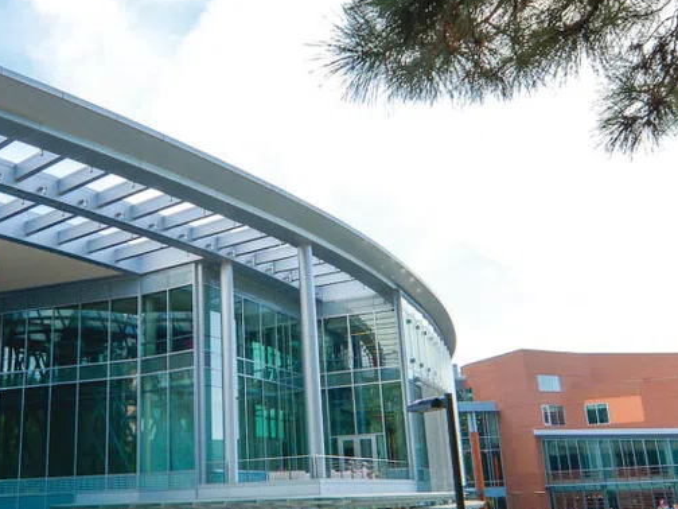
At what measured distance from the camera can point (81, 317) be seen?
81.6ft

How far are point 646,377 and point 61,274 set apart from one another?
187ft

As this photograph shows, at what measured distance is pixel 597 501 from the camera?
174 ft

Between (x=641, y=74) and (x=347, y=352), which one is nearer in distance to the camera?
(x=641, y=74)

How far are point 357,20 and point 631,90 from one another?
8.03 feet

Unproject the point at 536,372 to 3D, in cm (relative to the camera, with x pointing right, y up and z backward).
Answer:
(1402, -862, -6342)

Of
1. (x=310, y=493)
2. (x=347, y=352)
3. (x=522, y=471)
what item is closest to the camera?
(x=310, y=493)

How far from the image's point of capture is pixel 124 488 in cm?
2172

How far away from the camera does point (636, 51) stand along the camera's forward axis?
7052 millimetres

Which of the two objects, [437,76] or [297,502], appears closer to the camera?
[437,76]

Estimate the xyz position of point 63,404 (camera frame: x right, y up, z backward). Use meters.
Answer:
(-8.21, -4.47, -24.11)

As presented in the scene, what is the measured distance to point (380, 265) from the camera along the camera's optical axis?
26761 mm

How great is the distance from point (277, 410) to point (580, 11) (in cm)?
1993

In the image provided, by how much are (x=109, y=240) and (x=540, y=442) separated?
38733mm

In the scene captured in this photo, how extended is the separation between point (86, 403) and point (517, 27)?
20.3 meters

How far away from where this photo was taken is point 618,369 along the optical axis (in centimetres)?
6949

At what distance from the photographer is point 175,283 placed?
23517 millimetres

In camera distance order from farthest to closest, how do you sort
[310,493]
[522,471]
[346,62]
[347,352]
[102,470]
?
1. [522,471]
2. [347,352]
3. [102,470]
4. [310,493]
5. [346,62]

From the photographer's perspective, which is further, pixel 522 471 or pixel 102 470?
pixel 522 471

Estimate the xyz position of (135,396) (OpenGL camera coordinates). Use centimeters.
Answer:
(-581, -403, -2320)

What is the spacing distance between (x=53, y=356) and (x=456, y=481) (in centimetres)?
1605

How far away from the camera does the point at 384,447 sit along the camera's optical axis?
2625 cm

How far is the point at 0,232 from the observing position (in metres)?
20.0
